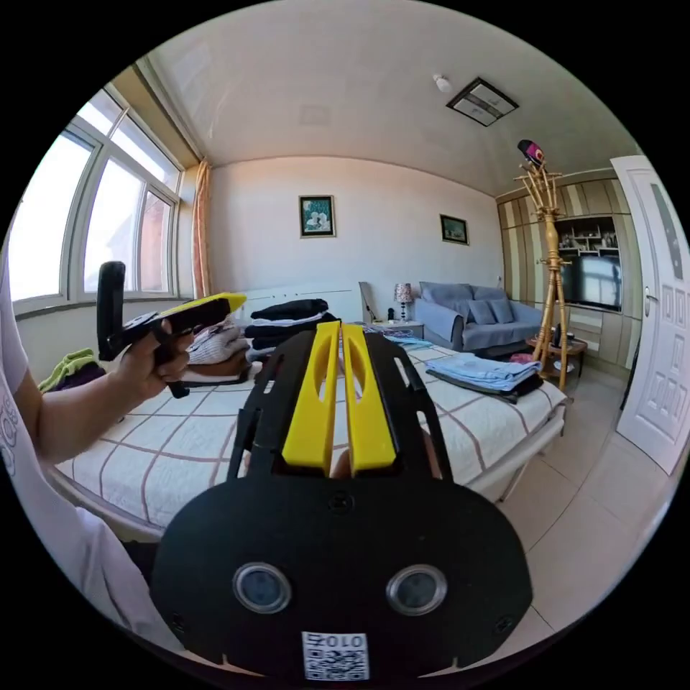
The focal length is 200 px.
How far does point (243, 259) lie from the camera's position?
7.710ft

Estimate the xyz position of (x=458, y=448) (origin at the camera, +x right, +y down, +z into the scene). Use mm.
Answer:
(264, 225, 395)

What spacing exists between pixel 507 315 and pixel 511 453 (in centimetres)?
327.4

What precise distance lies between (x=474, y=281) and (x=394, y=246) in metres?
1.589

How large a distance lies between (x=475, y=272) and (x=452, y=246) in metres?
0.636

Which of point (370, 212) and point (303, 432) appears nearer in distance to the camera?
point (303, 432)

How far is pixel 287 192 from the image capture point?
2235mm

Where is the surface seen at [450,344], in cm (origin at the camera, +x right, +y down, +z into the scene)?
(118.0, -8.5, 209.1)

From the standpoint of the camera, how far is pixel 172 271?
6.132 feet

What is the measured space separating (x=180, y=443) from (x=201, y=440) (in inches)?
2.52

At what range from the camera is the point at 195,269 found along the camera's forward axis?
6.262 feet

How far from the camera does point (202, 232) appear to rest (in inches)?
74.07

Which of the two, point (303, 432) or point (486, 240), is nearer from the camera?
point (303, 432)

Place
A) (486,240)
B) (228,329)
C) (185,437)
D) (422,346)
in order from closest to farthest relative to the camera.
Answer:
(185,437) < (228,329) < (422,346) < (486,240)

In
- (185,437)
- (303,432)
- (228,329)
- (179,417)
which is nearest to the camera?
(303,432)

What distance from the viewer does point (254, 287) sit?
2.465 metres

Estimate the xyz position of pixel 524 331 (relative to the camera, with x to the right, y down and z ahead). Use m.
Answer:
(2.620, -0.300, 2.249)

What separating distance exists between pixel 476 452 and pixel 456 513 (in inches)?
19.23

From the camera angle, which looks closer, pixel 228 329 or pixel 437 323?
pixel 228 329

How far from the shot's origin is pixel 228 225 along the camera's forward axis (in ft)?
7.172

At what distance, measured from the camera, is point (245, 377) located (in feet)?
2.882

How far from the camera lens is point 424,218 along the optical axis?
261.5 cm

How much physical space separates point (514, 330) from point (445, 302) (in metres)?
1.093
